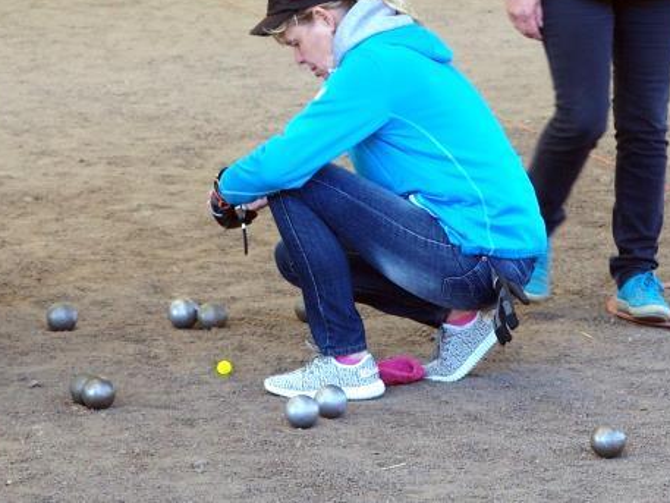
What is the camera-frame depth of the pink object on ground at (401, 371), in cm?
713.4
